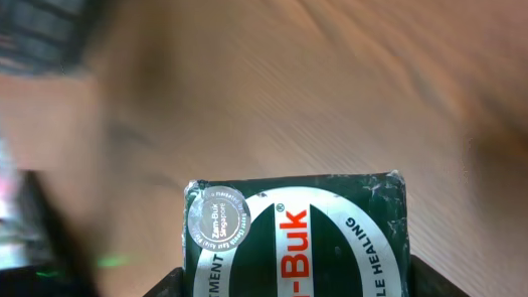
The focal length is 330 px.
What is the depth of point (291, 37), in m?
0.276
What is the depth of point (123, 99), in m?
0.408
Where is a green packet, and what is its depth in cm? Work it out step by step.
Position in the image: (296, 240)
Edge pixels: (184, 269), (408, 262)
Size in pixels = sqrt((408 - 184)^2 + (269 - 262)^2) = 224 px
Actual size ≈ 5.9 cm
Distance = focal length * actual size / size in pixels = 330 * 5.9 / 224 = 8.7 cm
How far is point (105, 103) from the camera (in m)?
0.431
